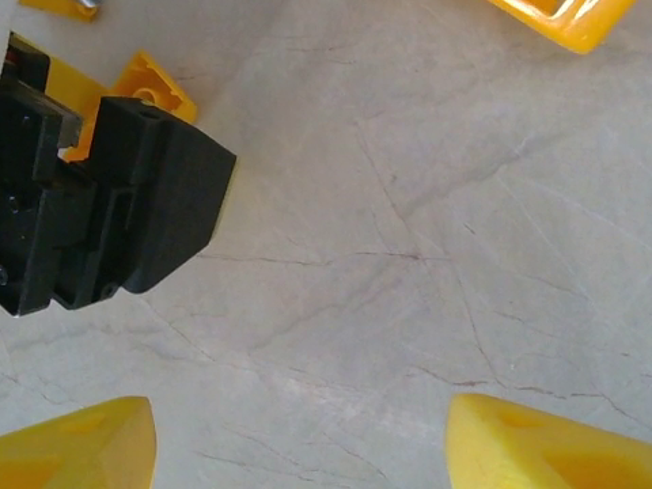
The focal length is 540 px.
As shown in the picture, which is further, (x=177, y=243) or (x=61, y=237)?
(x=177, y=243)

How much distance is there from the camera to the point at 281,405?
243 mm

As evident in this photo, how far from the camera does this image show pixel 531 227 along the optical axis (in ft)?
0.65

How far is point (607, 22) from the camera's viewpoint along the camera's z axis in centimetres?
14.8

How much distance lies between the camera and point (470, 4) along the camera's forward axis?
0.19 meters

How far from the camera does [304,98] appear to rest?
21.6 cm

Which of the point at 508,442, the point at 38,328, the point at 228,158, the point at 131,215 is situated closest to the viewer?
the point at 508,442

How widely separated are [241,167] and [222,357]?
0.292ft

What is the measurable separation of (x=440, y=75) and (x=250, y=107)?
79 mm

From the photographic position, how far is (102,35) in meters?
0.24

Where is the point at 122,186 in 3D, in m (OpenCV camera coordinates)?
(-0.057, -0.016, 0.147)

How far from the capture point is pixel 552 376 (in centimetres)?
20.6

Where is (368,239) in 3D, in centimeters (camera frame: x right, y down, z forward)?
(1.7, -0.2, 21.8)

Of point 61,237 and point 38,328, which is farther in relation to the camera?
point 38,328

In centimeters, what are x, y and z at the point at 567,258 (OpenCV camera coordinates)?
(8.6, 0.5, 19.7)

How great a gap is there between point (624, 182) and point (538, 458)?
147 millimetres

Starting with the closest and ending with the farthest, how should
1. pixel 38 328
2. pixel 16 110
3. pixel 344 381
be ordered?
pixel 16 110 → pixel 344 381 → pixel 38 328

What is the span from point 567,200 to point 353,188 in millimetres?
78

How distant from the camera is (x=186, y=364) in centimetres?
25.5

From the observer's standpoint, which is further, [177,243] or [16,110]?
[177,243]

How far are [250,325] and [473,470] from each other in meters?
0.17

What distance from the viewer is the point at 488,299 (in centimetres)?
20.8

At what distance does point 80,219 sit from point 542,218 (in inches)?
6.13
